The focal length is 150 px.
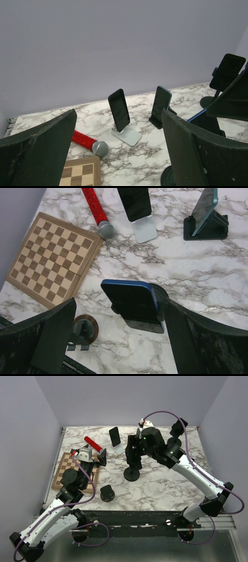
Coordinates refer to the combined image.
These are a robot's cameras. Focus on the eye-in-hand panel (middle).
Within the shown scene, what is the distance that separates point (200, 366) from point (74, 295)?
1.538 feet

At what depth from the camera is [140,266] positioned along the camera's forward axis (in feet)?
1.534

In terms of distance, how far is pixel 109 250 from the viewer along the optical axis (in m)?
0.501

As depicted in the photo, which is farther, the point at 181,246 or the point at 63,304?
the point at 181,246

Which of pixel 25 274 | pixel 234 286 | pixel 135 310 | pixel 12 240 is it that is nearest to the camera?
pixel 135 310

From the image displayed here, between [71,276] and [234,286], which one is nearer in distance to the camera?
[234,286]

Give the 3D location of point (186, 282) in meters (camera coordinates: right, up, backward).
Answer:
(0.172, 0.000, -0.429)

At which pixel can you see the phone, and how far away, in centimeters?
[133,300], 20.6 centimeters

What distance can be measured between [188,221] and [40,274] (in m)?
0.511

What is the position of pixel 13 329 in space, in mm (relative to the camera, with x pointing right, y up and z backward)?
(-59, -25, -79)

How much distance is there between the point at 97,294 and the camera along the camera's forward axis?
1.596 feet

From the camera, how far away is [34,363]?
0.083 metres

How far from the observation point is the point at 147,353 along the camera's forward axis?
1.388 ft

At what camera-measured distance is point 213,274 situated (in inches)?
16.31

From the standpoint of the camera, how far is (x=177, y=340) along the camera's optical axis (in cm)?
10.7

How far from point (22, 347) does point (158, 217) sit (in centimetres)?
49.5

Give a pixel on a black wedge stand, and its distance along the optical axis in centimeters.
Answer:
[216,228], 42.0 centimeters

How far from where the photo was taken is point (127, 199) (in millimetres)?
388

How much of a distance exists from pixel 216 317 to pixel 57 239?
55.3 cm
